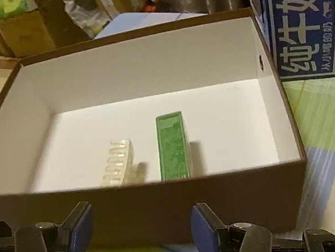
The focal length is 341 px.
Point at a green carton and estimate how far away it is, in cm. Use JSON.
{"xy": [174, 145], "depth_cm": 36.5}
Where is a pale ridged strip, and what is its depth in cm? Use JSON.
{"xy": [117, 163], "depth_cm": 38.9}
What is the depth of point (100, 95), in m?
0.529
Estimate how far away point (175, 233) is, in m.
0.323
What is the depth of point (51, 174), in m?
0.472
